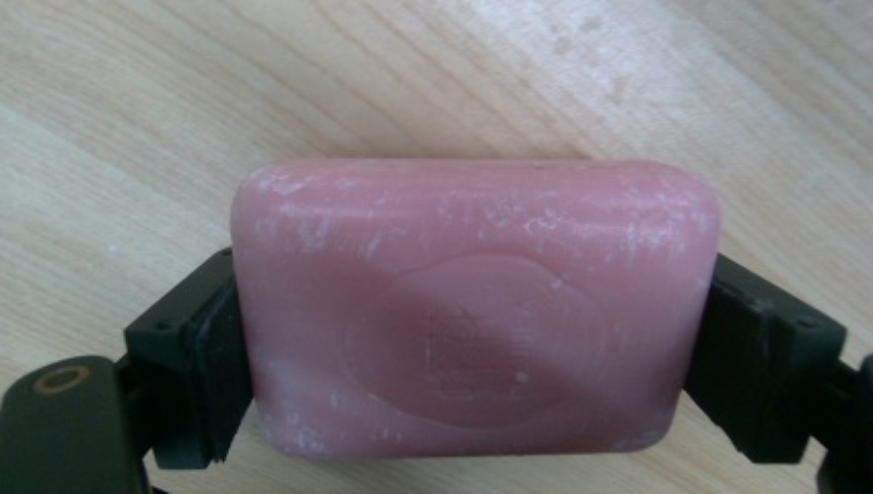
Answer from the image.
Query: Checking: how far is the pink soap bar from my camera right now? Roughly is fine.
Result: About 64mm.
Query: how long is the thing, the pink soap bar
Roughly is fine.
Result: About 71mm.
